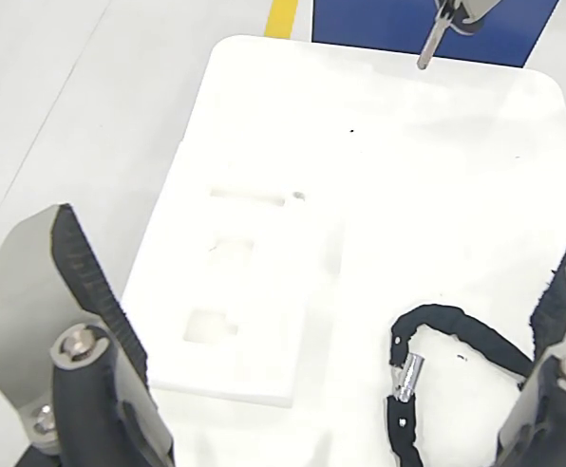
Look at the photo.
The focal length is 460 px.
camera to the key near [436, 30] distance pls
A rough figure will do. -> around 10 in
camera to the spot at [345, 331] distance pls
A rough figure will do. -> around 21 in
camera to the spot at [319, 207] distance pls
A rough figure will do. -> around 23 in
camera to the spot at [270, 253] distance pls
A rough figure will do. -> around 21 in
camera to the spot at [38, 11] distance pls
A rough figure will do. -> around 70 in
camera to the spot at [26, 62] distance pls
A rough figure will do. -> around 64 in
